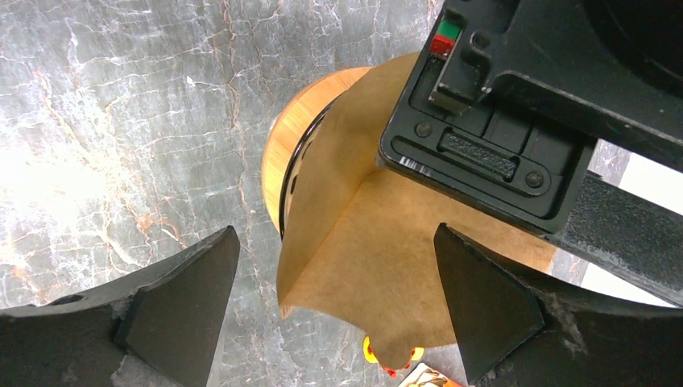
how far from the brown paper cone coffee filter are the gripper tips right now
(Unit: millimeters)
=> 19
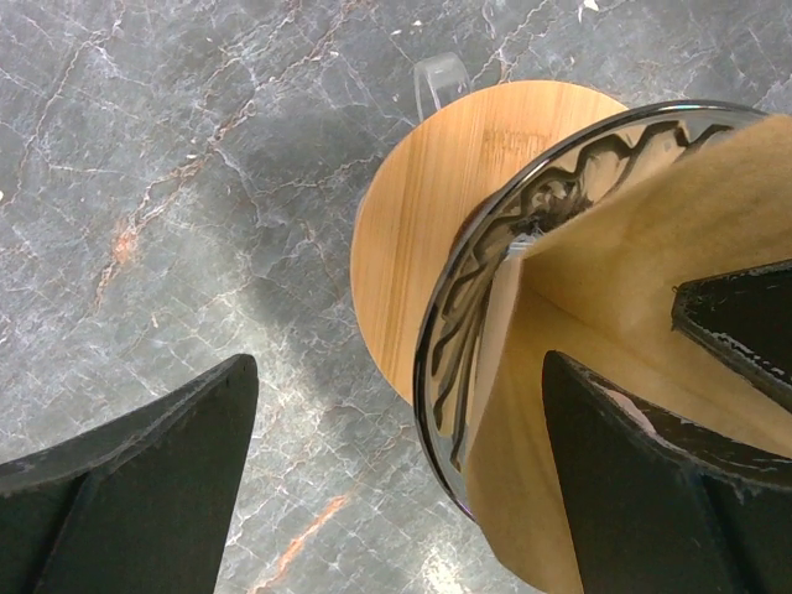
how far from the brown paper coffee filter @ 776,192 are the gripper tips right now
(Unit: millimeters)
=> 99
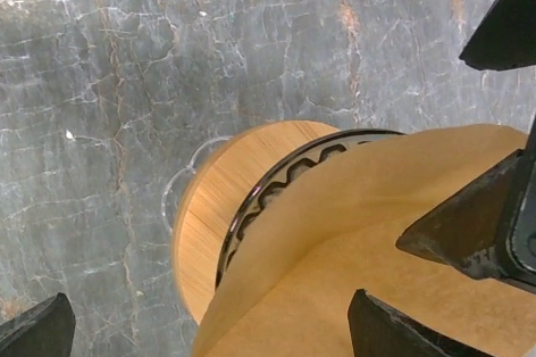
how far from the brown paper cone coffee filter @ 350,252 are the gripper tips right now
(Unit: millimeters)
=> 49
